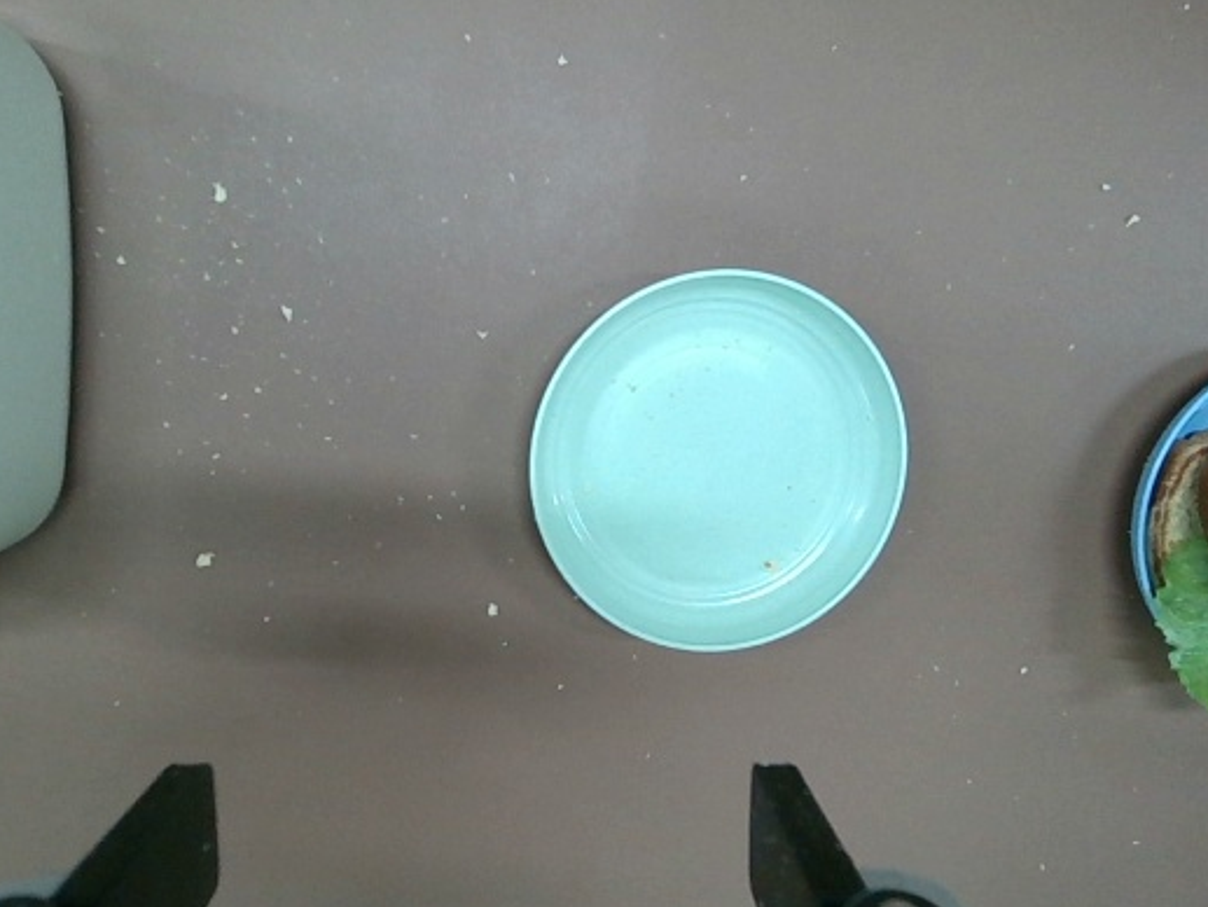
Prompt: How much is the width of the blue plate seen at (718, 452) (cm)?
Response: I'd put it at 20.0 cm.

